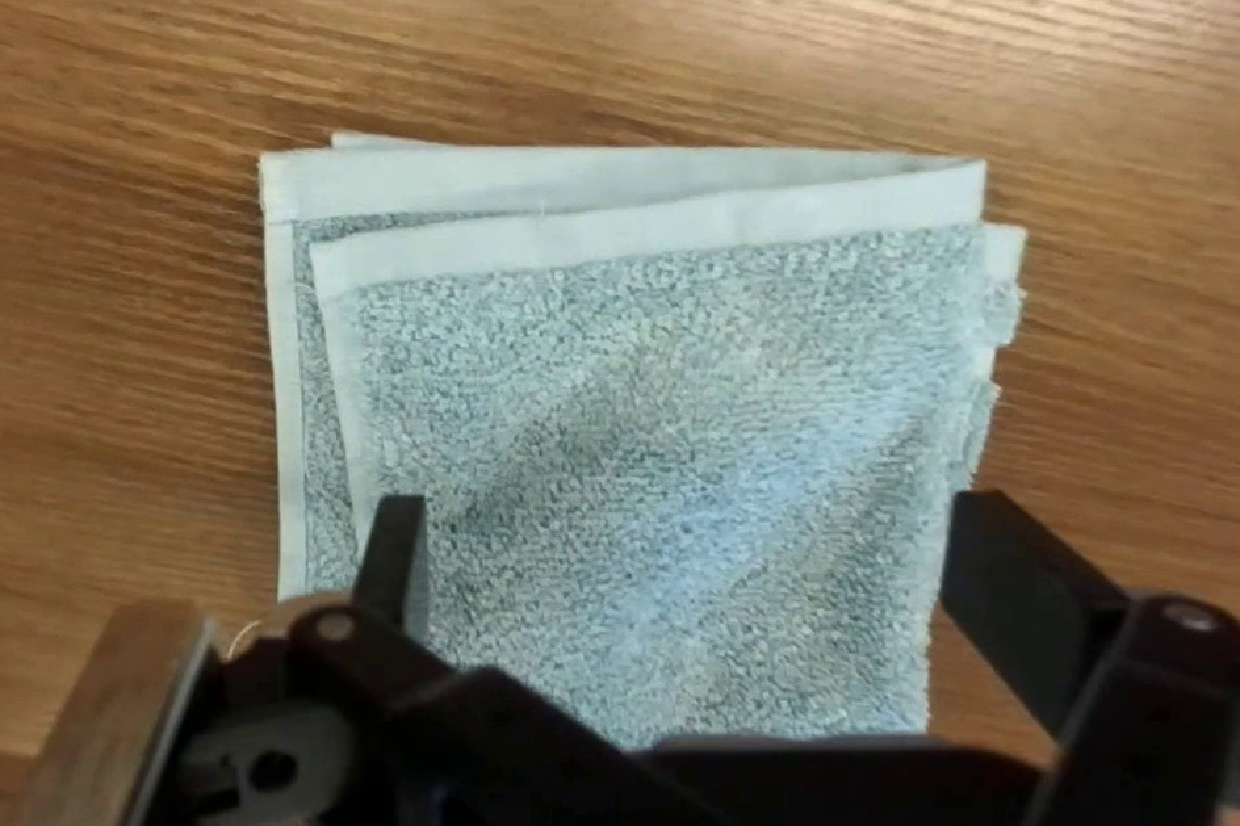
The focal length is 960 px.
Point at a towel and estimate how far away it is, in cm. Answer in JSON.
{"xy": [662, 368], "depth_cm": 25.7}
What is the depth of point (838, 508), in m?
0.271
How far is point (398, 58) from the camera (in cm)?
23.5
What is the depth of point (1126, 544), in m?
0.278
